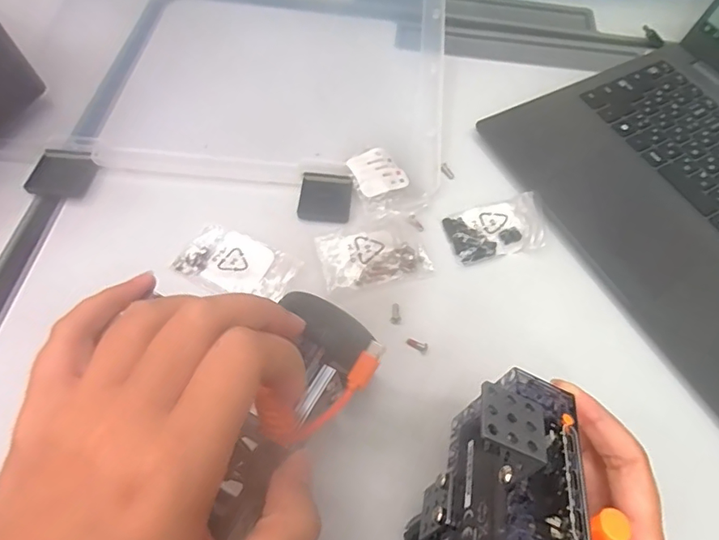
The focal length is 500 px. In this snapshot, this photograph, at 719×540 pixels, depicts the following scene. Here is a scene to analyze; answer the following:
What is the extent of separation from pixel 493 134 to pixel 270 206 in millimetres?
189

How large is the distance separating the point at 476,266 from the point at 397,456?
0.140m

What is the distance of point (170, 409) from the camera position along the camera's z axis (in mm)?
160

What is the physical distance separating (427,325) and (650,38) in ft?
1.248

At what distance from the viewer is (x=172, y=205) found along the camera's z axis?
1.199 feet

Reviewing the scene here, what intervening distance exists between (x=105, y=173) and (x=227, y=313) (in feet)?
0.862

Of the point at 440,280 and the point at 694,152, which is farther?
the point at 694,152

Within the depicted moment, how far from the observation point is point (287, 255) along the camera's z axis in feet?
1.156

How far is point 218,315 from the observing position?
179mm

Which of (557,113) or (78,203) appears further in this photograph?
(557,113)

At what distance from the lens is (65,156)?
38.6 cm

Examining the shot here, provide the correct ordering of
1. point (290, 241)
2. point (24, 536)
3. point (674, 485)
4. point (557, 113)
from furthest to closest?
point (557, 113), point (290, 241), point (674, 485), point (24, 536)

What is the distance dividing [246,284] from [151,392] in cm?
18.0

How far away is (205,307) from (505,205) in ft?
0.838

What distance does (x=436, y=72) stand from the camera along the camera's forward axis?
0.436 metres

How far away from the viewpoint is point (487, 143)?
1.328 feet

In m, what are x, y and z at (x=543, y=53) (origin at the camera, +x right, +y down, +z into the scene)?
(0.173, -0.202, 0.462)

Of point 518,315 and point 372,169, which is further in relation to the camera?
point 372,169

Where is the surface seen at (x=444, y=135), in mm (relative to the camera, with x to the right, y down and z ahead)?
(69, -108, 403)

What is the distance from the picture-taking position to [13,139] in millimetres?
392

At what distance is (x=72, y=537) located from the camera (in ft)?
0.502

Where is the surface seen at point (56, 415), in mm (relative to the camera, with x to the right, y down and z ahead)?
(-97, 47, 170)

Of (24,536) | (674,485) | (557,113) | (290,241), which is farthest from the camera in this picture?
(557,113)
